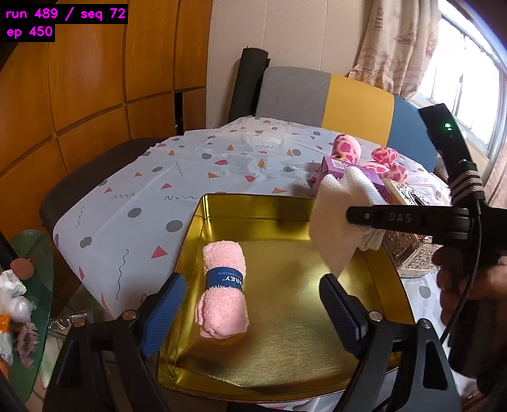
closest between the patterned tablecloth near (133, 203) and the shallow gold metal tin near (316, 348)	The shallow gold metal tin.
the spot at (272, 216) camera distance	332 mm.
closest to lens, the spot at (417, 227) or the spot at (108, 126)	The spot at (417, 227).
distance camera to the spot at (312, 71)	792 mm.
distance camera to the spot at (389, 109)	713 mm.
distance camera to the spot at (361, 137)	833 mm.
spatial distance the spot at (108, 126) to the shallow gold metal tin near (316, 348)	1002 mm.
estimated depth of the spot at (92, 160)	536 mm.
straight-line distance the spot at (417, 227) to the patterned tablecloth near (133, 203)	447 mm.
